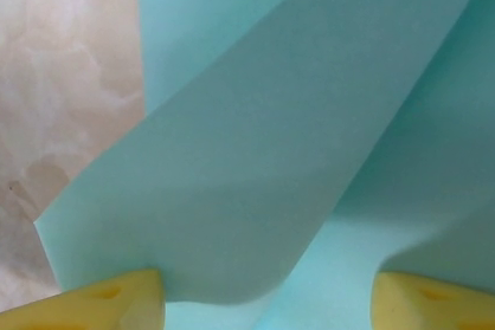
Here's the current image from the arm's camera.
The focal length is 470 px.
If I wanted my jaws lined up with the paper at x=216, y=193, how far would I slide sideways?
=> Left: 1.1 centimetres.
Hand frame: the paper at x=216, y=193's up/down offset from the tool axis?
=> Up: 2.2 centimetres.
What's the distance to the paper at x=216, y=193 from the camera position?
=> 8.6 centimetres.
